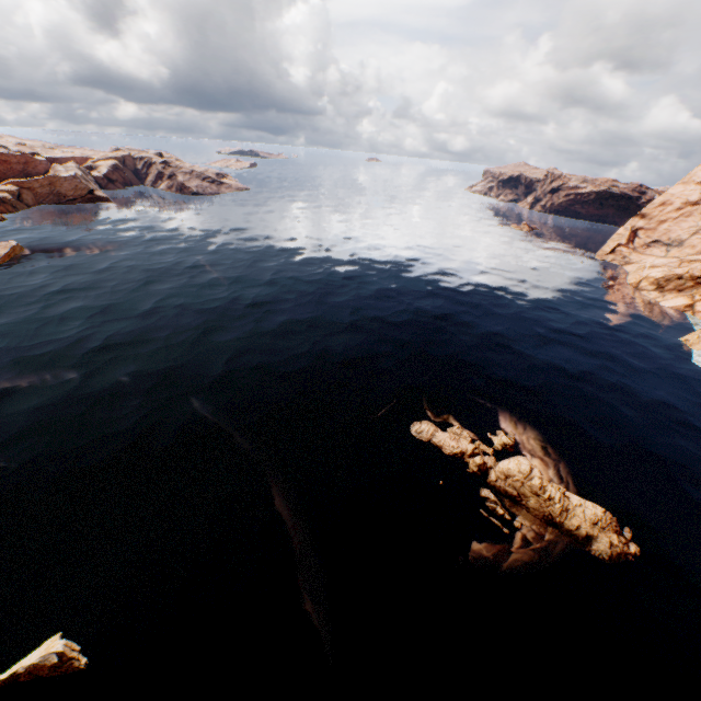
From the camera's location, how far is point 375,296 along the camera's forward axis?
59188mm

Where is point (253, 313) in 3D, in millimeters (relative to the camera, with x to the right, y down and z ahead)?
(-13940, -5277, 50406)

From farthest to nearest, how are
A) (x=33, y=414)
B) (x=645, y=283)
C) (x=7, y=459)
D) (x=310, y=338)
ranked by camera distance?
(x=645, y=283) > (x=310, y=338) > (x=33, y=414) > (x=7, y=459)

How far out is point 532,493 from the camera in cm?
2620

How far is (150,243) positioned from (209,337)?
43.5 meters

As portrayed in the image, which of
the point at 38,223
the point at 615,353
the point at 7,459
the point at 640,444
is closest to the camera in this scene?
the point at 7,459

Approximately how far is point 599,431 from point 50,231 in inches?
4075

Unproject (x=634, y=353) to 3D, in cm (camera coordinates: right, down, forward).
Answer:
(3994, 38, 4925)

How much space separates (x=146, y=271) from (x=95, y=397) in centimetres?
3459

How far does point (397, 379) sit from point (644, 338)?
42140 millimetres

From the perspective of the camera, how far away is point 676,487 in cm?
2961

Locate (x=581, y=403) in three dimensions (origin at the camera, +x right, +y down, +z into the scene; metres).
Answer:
(25.31, 5.83, 38.47)

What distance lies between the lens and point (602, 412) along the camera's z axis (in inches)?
1475

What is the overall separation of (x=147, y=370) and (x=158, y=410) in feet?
23.0

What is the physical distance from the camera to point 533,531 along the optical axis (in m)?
25.2

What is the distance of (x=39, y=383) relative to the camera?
113 feet

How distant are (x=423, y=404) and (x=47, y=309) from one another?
5047cm

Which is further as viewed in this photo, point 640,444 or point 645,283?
point 645,283

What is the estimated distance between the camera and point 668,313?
62.8m

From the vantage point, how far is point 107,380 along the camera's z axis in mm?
35594

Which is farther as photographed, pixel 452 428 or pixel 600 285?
pixel 600 285

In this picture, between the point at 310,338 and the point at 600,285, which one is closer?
the point at 310,338

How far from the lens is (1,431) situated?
29.2m
